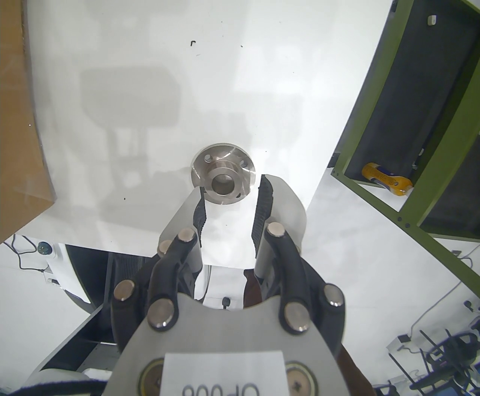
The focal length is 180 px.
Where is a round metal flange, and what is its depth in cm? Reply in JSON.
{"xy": [223, 179], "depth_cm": 15.3}
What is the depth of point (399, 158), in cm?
66.2
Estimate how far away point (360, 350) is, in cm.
166.8
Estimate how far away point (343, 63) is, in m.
0.12
